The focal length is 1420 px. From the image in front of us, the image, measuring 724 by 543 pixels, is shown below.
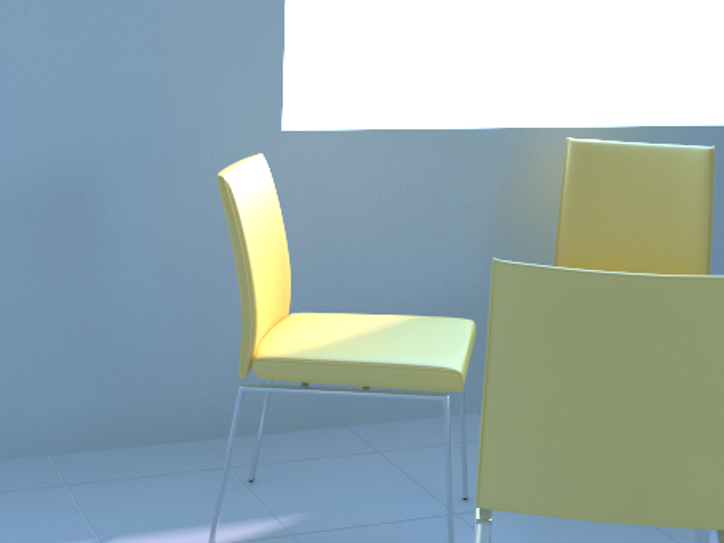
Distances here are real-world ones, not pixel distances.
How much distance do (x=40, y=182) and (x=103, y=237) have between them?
0.60 ft

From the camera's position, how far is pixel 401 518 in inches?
113

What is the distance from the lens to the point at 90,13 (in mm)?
2968

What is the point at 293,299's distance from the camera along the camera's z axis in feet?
10.8

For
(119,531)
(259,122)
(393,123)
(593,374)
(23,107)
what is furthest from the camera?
(393,123)

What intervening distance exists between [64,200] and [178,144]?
10.8 inches

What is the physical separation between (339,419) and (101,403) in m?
0.58

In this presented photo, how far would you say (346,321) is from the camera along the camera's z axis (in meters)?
2.86

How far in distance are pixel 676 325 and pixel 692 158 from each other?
1.49 m

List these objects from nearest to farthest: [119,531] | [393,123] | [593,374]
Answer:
[593,374] < [119,531] < [393,123]

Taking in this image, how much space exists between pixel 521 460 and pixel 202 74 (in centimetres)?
142

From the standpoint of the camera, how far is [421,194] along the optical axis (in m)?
3.37

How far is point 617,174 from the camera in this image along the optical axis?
3.33 meters

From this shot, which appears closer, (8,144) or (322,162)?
(8,144)

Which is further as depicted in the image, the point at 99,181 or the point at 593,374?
the point at 99,181

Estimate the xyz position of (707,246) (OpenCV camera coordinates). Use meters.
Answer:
(0.80, -0.06, 3.28)

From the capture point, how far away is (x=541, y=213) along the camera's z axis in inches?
138

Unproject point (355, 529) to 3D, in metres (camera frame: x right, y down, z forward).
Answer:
(-0.01, 0.50, 2.80)

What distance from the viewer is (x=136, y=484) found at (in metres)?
2.99

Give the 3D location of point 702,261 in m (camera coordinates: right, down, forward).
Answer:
(0.78, -0.03, 3.28)

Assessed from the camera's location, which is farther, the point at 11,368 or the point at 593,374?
the point at 11,368

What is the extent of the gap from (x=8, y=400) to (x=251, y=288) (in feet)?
2.57

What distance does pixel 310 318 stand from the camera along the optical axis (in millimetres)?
2886
